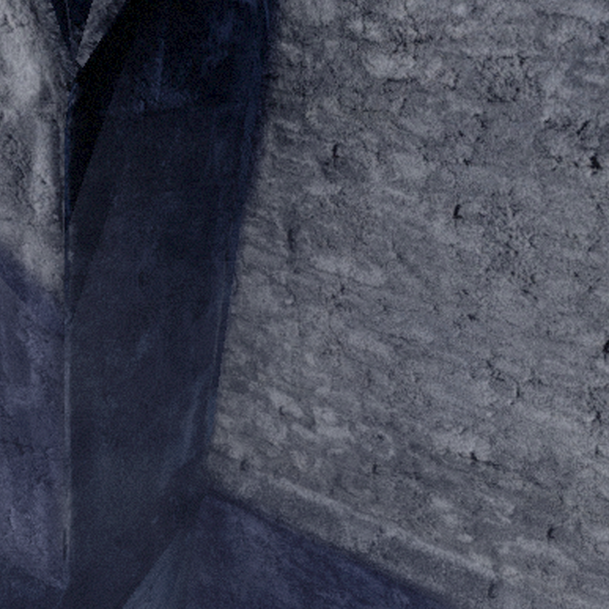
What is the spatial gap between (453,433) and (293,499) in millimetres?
1150

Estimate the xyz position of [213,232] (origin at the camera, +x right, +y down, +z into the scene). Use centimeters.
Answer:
(-45, -38, 255)

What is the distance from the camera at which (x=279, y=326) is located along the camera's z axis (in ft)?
9.66

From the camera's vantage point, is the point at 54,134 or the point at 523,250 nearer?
the point at 54,134

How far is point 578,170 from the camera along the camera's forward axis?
1985 mm

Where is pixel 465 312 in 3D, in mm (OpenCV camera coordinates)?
(795, 31, 2439)

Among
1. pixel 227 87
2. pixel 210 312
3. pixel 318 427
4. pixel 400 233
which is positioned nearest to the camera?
pixel 227 87

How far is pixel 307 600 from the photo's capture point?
11.4 ft

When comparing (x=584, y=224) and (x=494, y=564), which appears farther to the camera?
(x=494, y=564)

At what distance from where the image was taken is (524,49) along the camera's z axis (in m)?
1.89

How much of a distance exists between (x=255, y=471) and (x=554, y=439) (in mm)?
1824

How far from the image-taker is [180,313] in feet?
8.38

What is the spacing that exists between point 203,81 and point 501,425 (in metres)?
2.17

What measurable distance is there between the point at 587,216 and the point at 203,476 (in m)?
2.73

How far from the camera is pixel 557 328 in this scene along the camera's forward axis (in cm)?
228

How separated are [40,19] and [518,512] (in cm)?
300

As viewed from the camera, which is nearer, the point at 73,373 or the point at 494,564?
the point at 73,373

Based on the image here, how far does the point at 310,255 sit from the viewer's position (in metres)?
2.68

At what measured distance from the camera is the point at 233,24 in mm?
2039

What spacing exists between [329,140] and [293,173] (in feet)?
0.87

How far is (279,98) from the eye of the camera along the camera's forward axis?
2412 millimetres

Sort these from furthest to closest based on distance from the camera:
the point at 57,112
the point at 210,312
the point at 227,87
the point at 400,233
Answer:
the point at 210,312 → the point at 400,233 → the point at 227,87 → the point at 57,112

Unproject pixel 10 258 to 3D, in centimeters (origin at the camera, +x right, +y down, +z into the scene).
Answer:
(-101, -17, 182)
